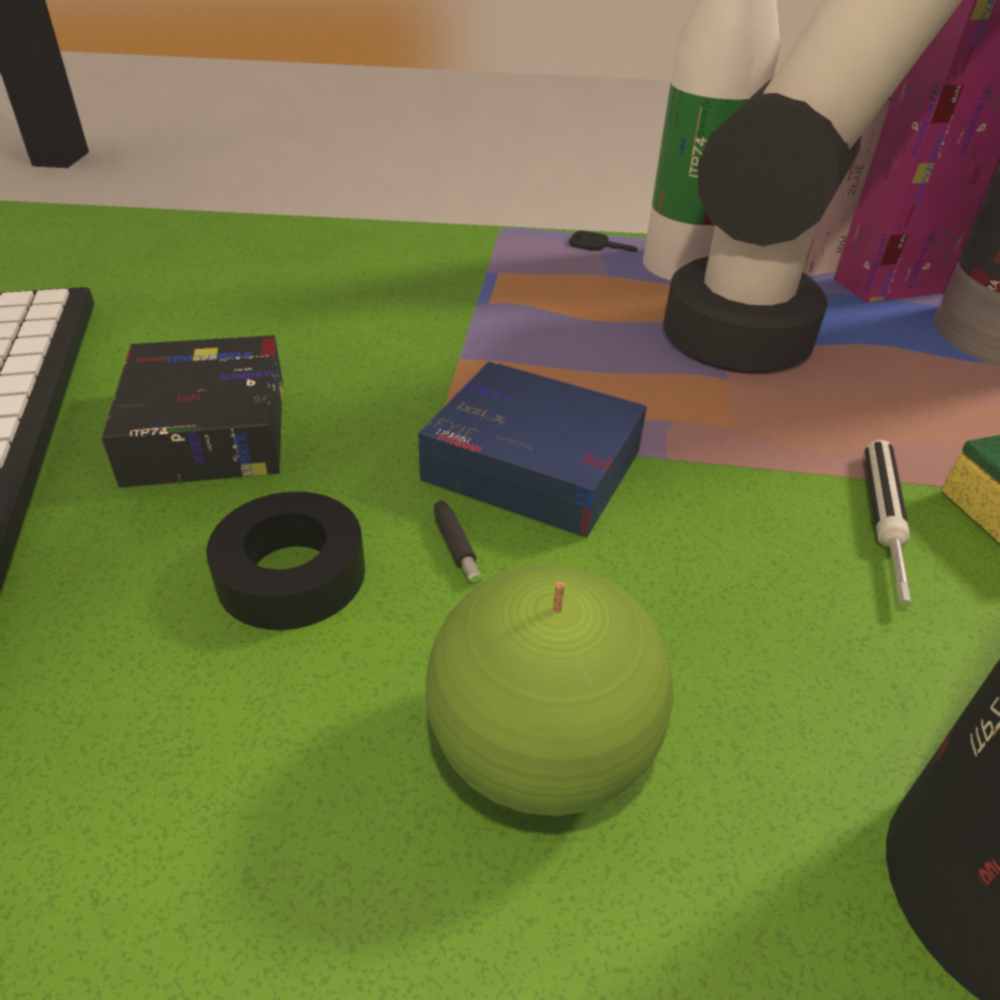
point-to-point distance the key seen at (596, 242)–the screwdriver seen at (889, 509): 31.6 cm
closer to viewer the key seen at (596, 242) vs the box seen at (532, 446): the box
the screwdriver seen at (889, 509) camera distance: 35.2 cm
farther from viewpoint the spot at (15, 335) vs the spot at (192, 459): the spot at (15, 335)
measured depth of the spot at (243, 420): 36.0 cm
relative depth the spot at (793, 292) wrt the spot at (388, 886): 21.8 cm
